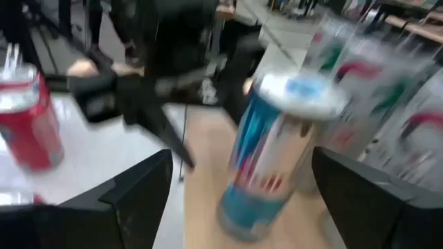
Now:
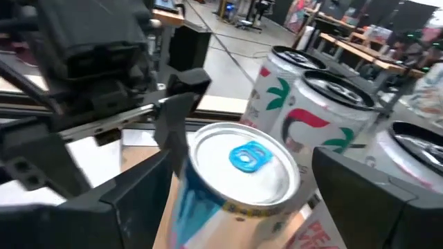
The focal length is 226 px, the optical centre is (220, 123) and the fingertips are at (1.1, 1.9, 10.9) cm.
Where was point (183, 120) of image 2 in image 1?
[241, 80]
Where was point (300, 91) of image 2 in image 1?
[351, 50]
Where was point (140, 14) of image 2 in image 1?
out of view
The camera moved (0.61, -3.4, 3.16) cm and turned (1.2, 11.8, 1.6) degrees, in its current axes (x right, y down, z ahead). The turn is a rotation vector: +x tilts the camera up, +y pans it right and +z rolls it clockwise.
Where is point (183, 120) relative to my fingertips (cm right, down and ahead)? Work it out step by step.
Same point in image 1: (241, 80)
Lens distortion: small
Corrected for the turn = (241, 80) rotated by (-1.2, -11.8, -1.6) degrees = (193, 85)
Parallax in y = 85 − 120 = -35 px
Pixels from centre = 85 − 123 = -38 px
Depth = (focal length × move down − pixels from centre × move ahead) ÷ parallax = (226 × (-3.4) − (-38) × 3.16) ÷ (-35) = (-768.4 − (-120.08)) ÷ (-35) = -648.32 ÷ (-35) = 18.5 cm
Right of the camera = (x − centre x) × depth ÷ focal length = (183 − 220) × 18.5 ÷ 226 = -3.0 cm
Down from the camera = (y − centre y) × depth ÷ focal length = (120 − 123) × 18.5 ÷ 226 = -0.2 cm
From the fingertips = (right, down, depth) − fingertips = (-3.0, -0.2, 18.5) − (1.1, 1.9, 10.9) = (-4.1, -2.1, 7.6) cm
Is that point where the fingertips would close? no
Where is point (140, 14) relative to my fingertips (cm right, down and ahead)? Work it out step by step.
Same point in image 1: out of view, so can't triangulate
Depth by eye ≈ 14.0 cm
Right of the camera ≈ -5.1 cm
Down from the camera ≈ -6.9 cm
From the fingertips = (right, down, depth) − fingertips = (-5.1, -6.9, 14.0) − (1.1, 1.9, 10.9) = (-6.2, -8.8, 3.1) cm
Is that point where the fingertips would close? no
